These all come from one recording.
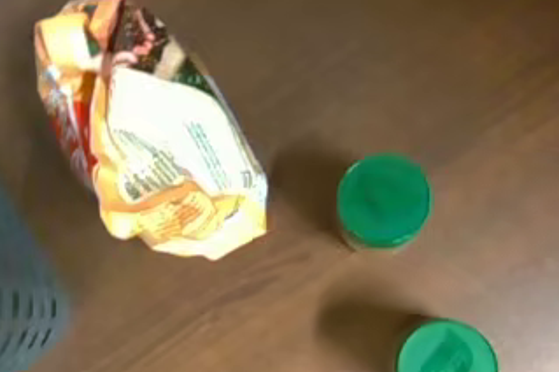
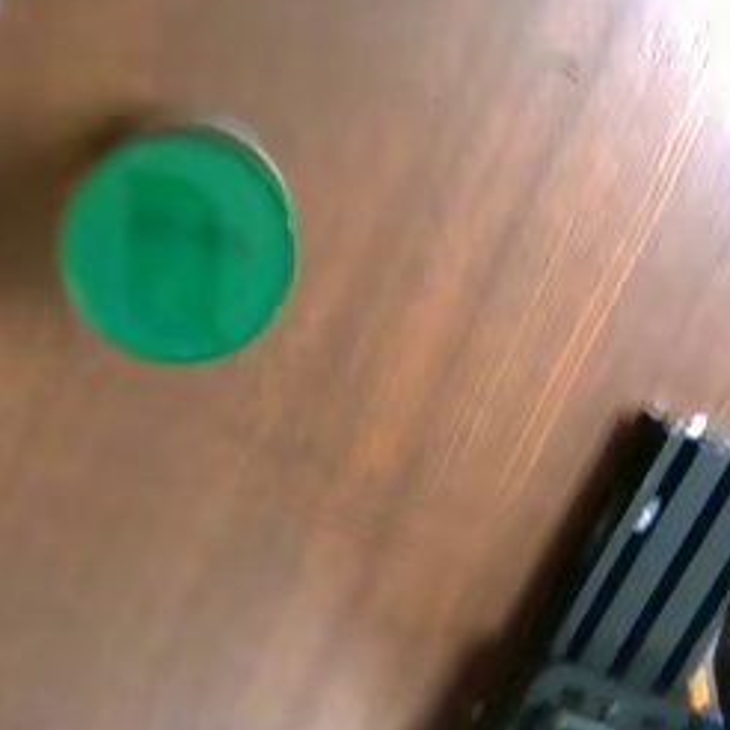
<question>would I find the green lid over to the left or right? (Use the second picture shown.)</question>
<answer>left</answer>
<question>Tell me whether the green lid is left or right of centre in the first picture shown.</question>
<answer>right</answer>
